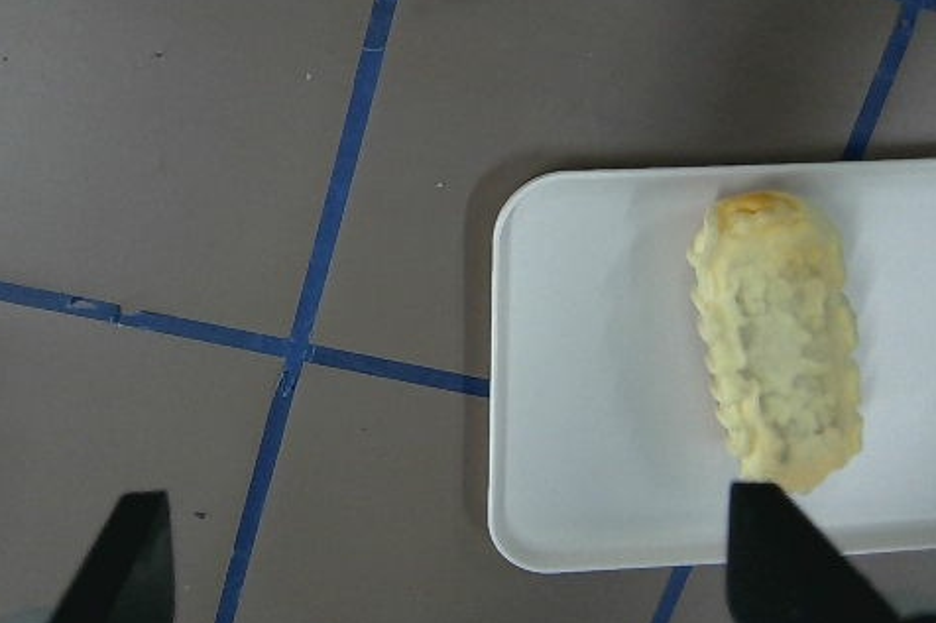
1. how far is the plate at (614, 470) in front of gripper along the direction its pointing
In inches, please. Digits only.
11.9
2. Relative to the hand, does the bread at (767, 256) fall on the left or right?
right
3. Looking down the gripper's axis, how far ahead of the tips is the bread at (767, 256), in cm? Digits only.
24.7
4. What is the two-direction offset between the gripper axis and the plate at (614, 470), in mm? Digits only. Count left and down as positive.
-111, 129
